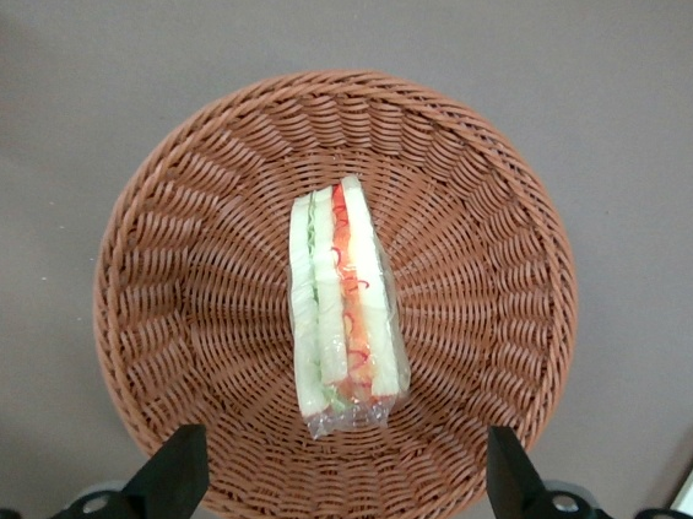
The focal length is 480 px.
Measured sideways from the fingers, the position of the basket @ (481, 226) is 79 millimetres to the right.
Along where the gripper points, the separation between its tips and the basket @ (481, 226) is 176 millimetres.
